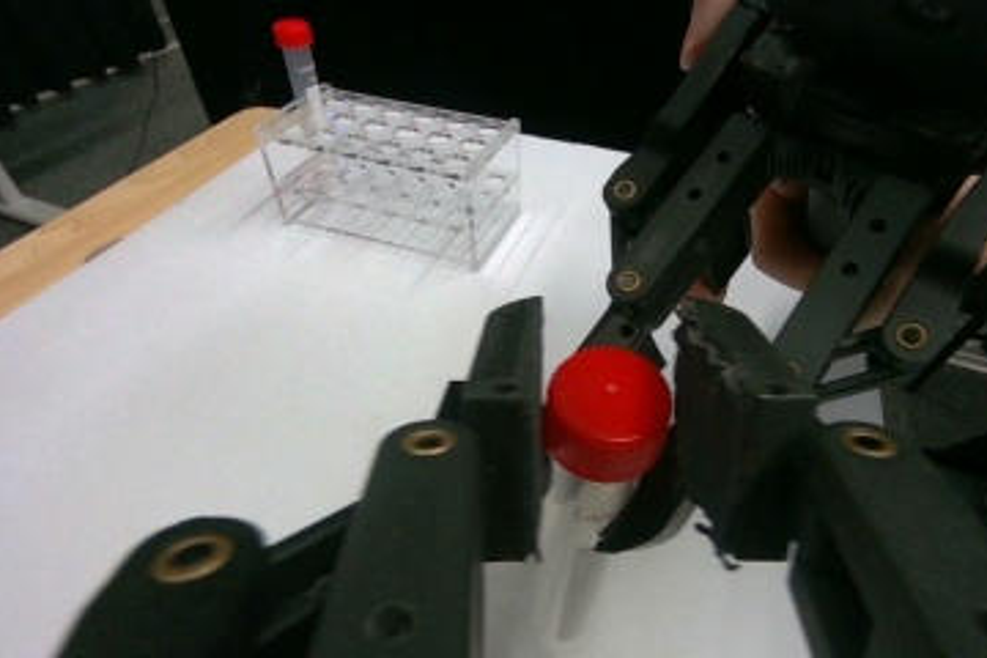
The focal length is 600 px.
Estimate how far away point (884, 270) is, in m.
0.111
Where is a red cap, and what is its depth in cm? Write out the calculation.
Pixel: (607, 409)
Opposite edges: (598, 481), (617, 348)
Size in pixels = sqrt((617 - 598)^2 + (481 - 348)^2) = 134 px
Real size ≈ 2.3 cm
Depth = focal length * real size / size in pixels = 600 * 2.3 / 134 = 10.3 cm
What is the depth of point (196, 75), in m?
1.324
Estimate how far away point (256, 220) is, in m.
0.433
